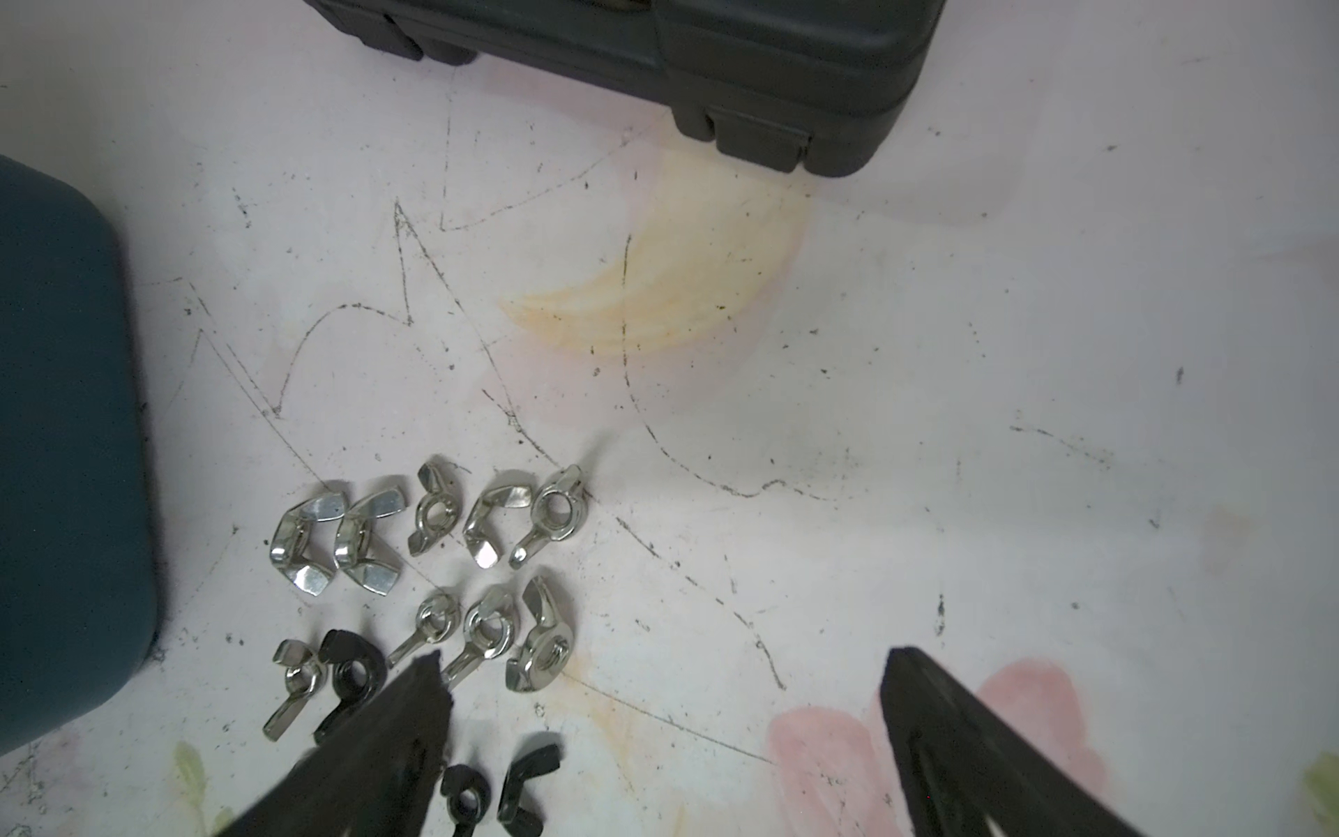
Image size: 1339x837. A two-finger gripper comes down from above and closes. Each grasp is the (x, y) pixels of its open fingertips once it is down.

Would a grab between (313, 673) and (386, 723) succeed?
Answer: Yes

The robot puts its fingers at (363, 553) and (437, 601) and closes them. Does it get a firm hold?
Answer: No

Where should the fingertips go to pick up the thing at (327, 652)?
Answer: [[350, 592], [365, 739]]

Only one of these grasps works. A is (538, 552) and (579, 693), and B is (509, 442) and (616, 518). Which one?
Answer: B

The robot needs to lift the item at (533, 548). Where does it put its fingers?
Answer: [[517, 449], [546, 587]]

